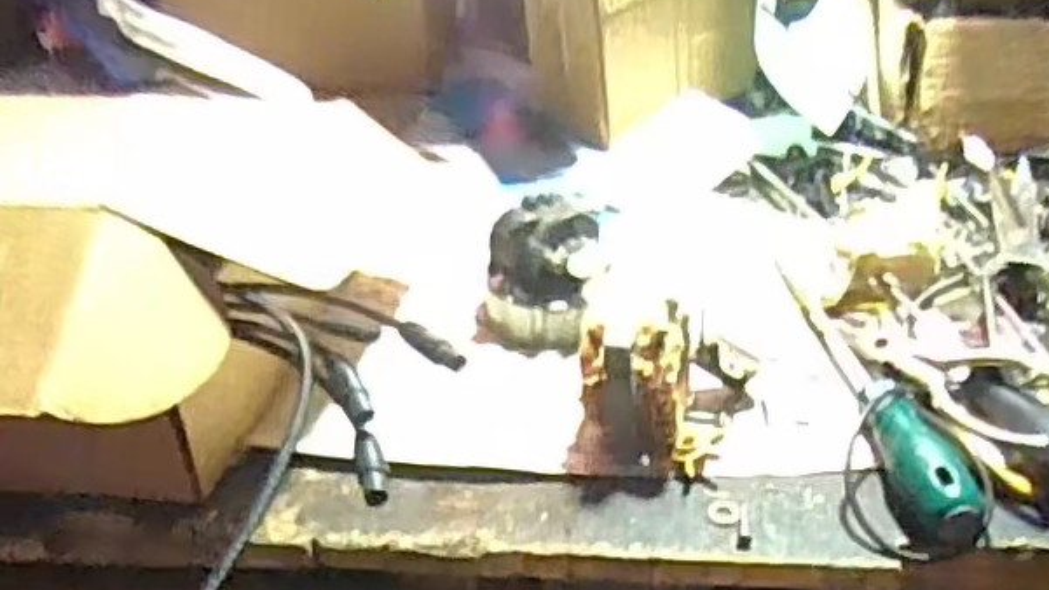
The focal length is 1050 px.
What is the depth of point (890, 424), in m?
0.506
